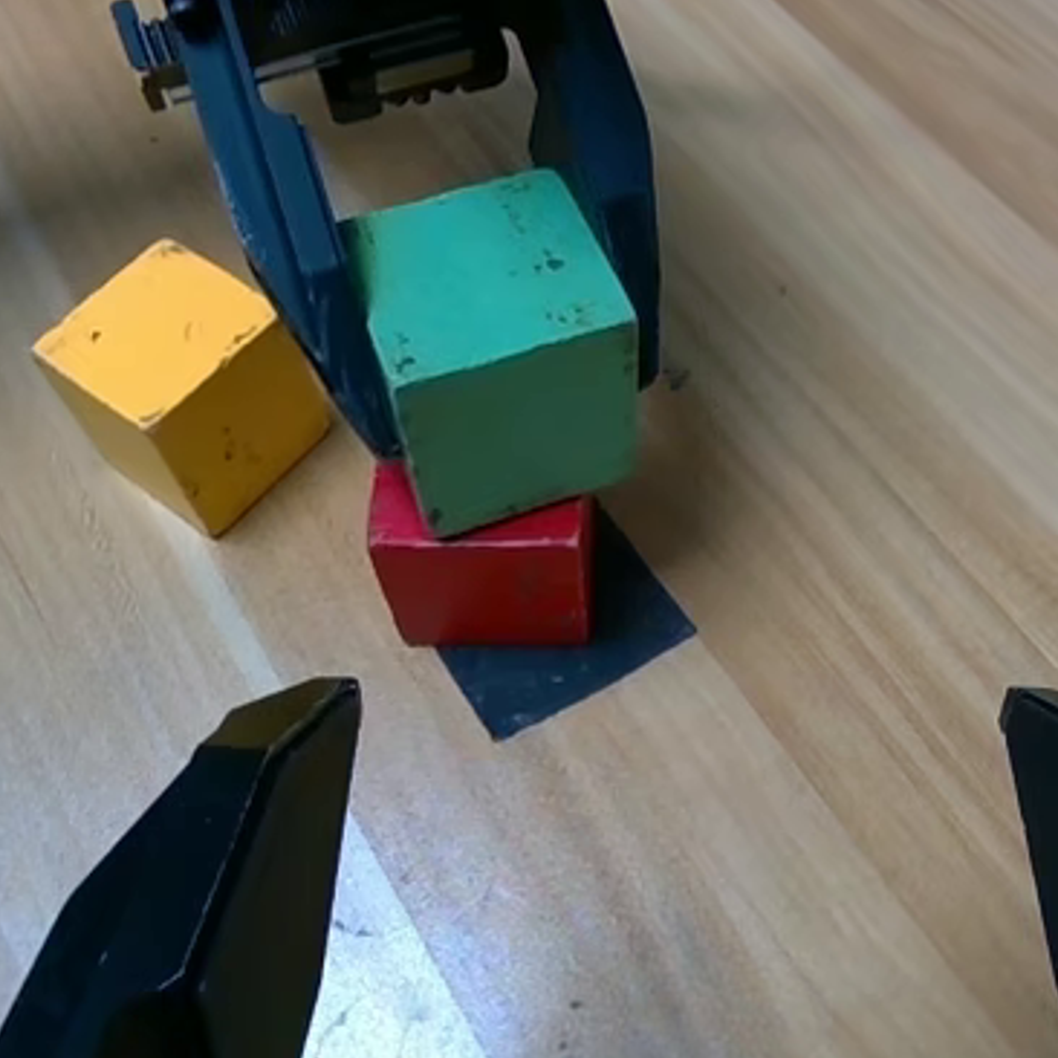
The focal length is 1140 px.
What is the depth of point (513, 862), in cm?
21.7
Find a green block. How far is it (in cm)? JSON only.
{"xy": [501, 313], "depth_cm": 18.7}
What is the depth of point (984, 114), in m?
0.302
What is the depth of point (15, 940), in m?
0.215
